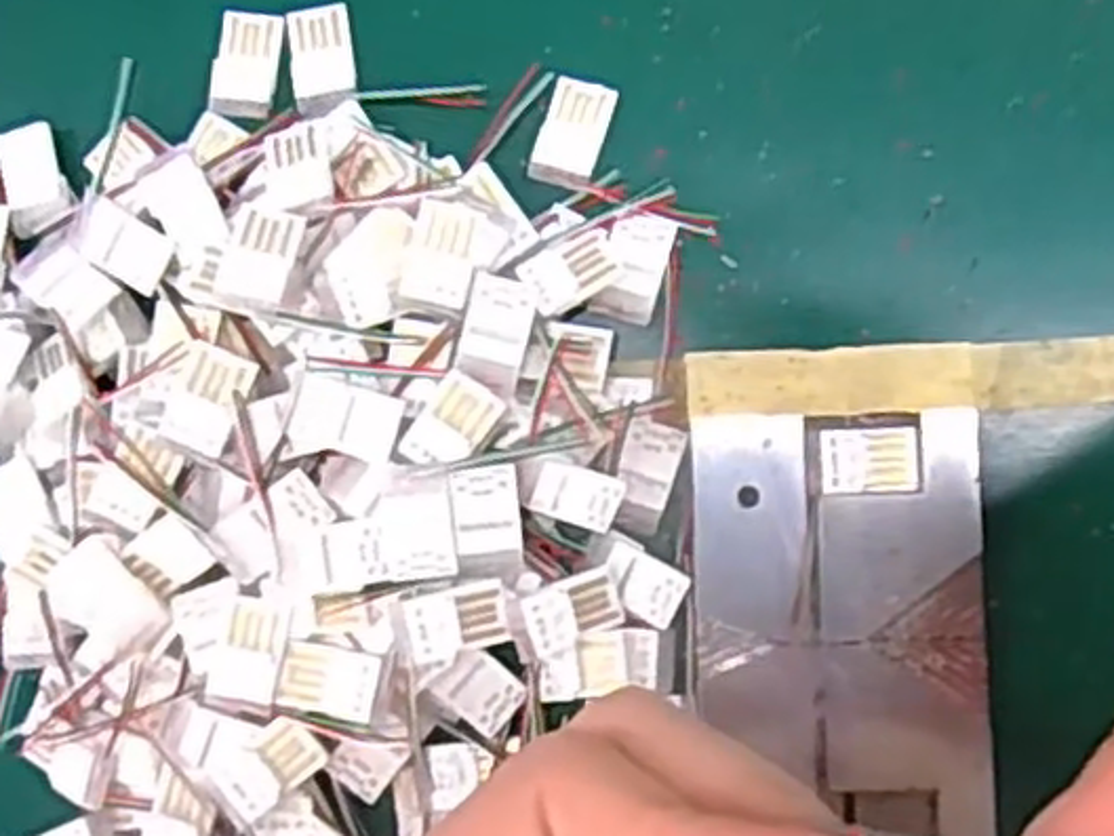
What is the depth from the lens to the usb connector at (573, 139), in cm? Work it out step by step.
Edge pixels: (589, 81), (552, 185)
True size across the line of sight ≈ 2.0 cm
Size in the image = √((589 - 552)² + (185 - 81)²) = 110 px
Focal length ≈ 1320 px
Distance = focal length · true size / size in the image = 1320 · 2.0 / 110 = 24.0 cm
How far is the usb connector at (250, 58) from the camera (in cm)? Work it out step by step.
Edge pixels: (253, 12), (240, 118)
True size across the line of sight ≈ 2.0 cm
Size in the image = √((253 - 240)² + (118 - 12)²) = 107 px
Distance = focal length · true size / size in the image = 1320 · 2.0 / 107 = 24.7 cm
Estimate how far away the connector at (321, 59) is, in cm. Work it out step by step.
Edge pixels: (313, 6), (327, 110)
True size across the line of sight ≈ 2.0 cm
Size in the image = √((327 - 313)² + (110 - 6)²) = 105 px
Distance = focal length · true size / size in the image = 1320 · 2.0 / 105 = 25.1 cm
